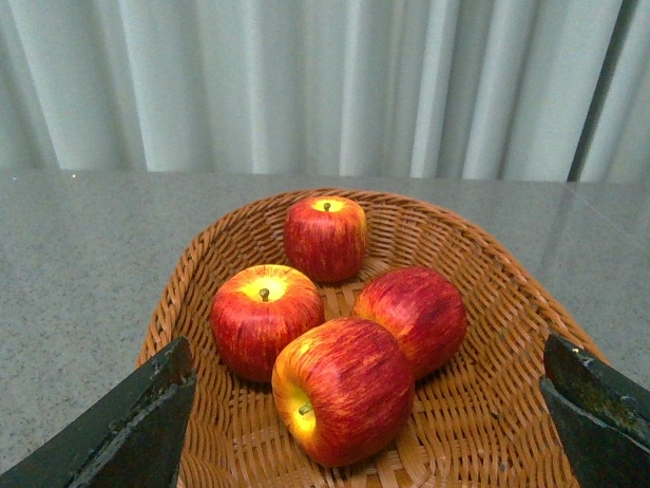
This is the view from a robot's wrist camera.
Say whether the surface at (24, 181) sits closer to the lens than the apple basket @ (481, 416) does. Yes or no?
no
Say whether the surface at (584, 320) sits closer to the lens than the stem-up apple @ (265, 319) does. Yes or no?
no
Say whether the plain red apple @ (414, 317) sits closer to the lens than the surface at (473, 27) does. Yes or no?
yes
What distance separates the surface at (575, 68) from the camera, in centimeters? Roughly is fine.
57
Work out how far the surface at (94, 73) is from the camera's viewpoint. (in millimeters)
613
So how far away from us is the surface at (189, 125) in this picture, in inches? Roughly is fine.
25
